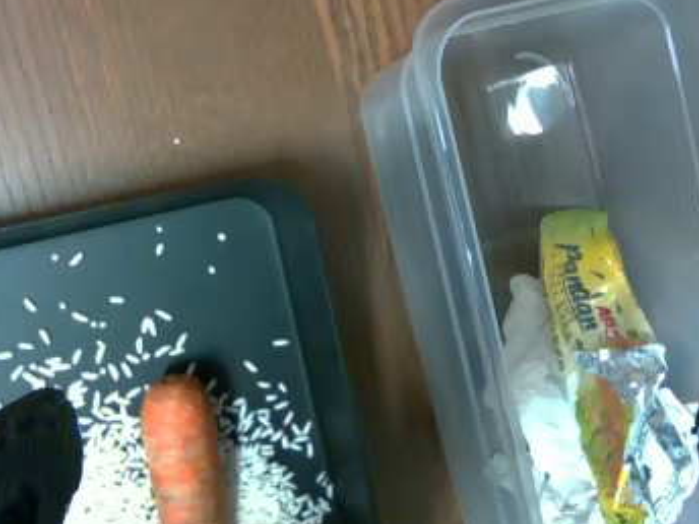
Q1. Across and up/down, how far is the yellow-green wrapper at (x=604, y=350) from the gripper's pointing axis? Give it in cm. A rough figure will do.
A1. 10 centimeters right / 12 centimeters down

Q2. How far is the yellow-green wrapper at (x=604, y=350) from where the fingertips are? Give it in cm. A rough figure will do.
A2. roughly 22 centimeters

